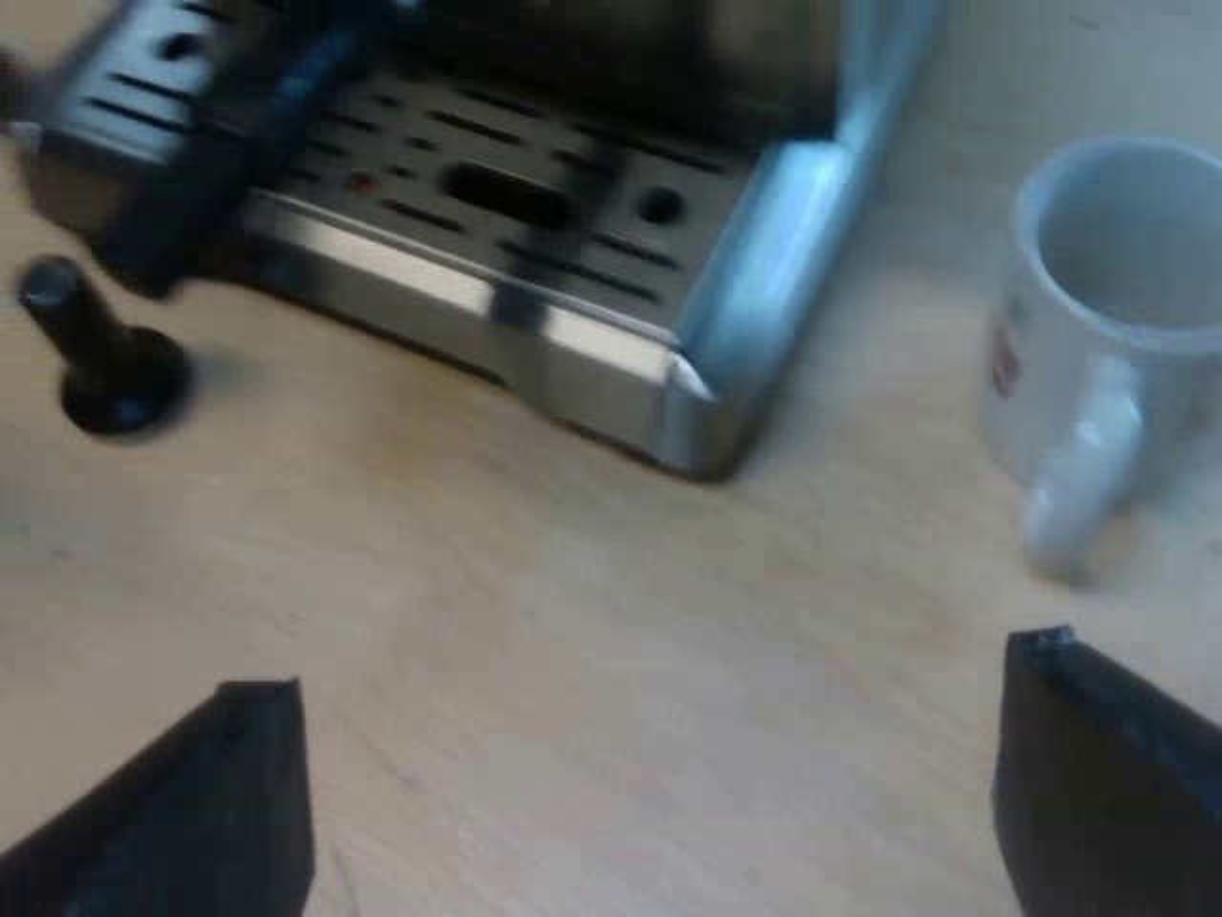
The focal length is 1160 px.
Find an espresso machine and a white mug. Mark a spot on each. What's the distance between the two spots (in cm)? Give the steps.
Espresso machine: at (592, 201), depth ≈ 43.7 cm
White mug: at (1104, 333), depth ≈ 34.8 cm
Gap in the image plane ≈ 16.6 cm
Depth gap = 43.7 - 34.8 = 8.9 cm
Straight-line distance = sqrt(gap in the image plane^2 + depth gap^2) = sqrt(16.6^2 + 8.9^2) = 18.8 cm
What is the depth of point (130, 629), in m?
0.421
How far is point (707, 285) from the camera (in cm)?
41.3
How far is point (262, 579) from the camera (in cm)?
42.8
